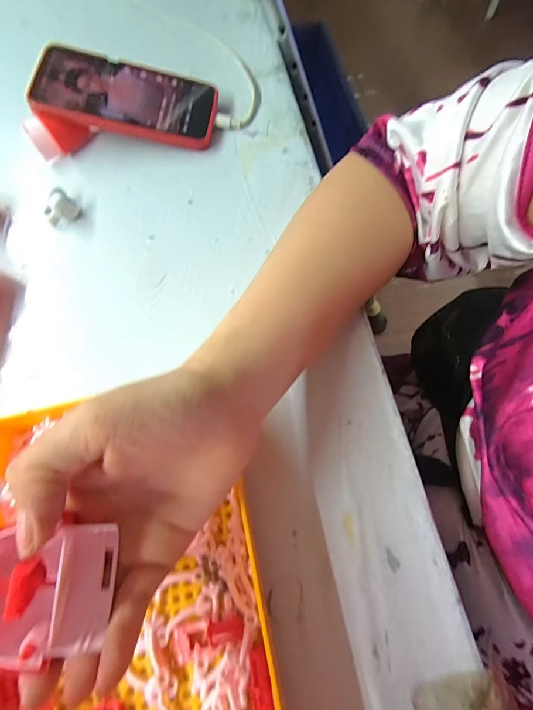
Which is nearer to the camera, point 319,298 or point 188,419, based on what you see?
point 188,419

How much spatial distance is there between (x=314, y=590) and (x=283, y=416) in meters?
0.104

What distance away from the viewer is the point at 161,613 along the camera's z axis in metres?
0.196

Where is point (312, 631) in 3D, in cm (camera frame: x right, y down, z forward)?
(2.6, 15.5, 20.2)

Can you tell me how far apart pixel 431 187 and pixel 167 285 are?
8.12 inches

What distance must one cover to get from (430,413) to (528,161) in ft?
0.748

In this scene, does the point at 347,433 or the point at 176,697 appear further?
the point at 347,433

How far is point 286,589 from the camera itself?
0.210m

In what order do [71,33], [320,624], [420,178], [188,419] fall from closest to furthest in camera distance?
1. [188,419]
2. [320,624]
3. [420,178]
4. [71,33]

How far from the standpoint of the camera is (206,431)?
15.7 cm

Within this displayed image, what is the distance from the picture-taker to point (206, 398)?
155 mm

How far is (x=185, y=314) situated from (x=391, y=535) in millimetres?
214

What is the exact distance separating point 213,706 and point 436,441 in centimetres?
25.1

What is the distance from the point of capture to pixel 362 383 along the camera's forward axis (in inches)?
10.02

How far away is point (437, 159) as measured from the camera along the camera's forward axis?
221 millimetres

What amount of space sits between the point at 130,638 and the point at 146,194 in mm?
325

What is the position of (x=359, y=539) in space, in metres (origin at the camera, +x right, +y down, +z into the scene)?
(0.056, 0.112, 0.218)

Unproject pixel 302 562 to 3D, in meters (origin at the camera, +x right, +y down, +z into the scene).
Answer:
(0.021, 0.124, 0.215)

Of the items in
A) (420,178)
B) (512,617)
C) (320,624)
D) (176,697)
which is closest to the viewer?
(176,697)

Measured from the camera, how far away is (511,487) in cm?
24.1

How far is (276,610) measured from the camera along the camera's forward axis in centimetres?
20.5

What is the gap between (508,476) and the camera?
0.241 metres

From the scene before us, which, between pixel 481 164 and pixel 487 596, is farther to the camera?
pixel 487 596
